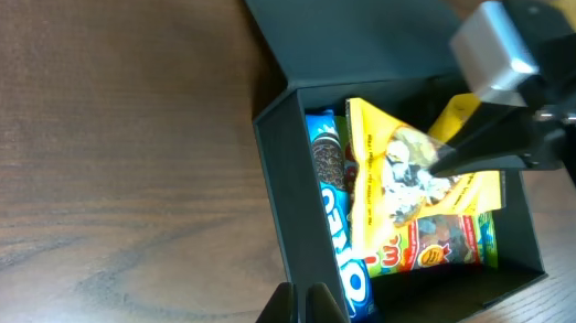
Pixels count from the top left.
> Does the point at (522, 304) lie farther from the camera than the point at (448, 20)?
Yes
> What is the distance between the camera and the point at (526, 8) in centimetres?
I'd estimate 15.1 centimetres.
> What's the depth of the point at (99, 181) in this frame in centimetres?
The camera is 24.6 centimetres from the point at (99, 181).
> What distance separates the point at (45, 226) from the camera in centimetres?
It's about 23.0 centimetres away.
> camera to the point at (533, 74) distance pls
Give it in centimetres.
It's roughly 14.5 centimetres from the lens.
